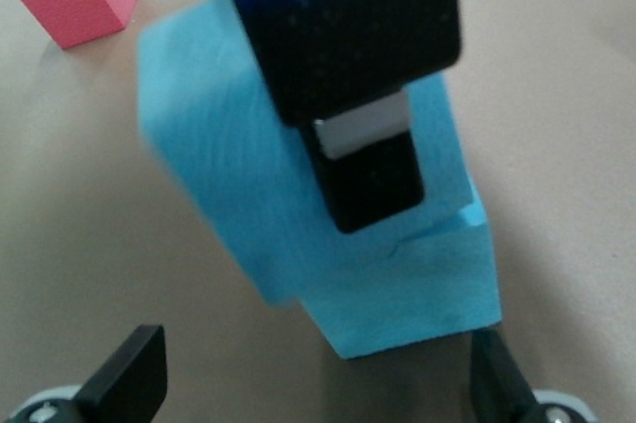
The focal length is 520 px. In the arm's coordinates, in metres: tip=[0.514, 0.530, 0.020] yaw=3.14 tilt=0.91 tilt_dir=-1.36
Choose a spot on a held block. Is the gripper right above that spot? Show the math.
Held block: at (213, 155)
Going straight down, the gripper lands at: (323, 340)
Gap right in the picture ≈ 0.005 m (as if seen from straight overhead; perspective puts the point's pixel left of the landing spot)
Gap up in the picture ≈ 0.000 m
Picture right, in the arm's axes = (cos(yaw), sin(yaw)) = (cos(3.14), sin(3.14)) = (-1.000, 0.002)
Picture up, in the arm's axes = (-sin(yaw), cos(yaw)) = (-0.002, -1.000)
Move = gap right × picture right + gap up × picture up = 0.005 × (-1.000, 0.002) + 0.000 × (-0.002, -1.000) = (-0.005, 0.000) m
New position = tip + move = (0.514, 0.530) + (-0.005, 0.000) = (0.509, 0.530) m
Distance to move = √((-0.005)² + 0.000²) = 0.005 m
Lined up (within 0.02 m)? 0.005 < 0.02, so yes
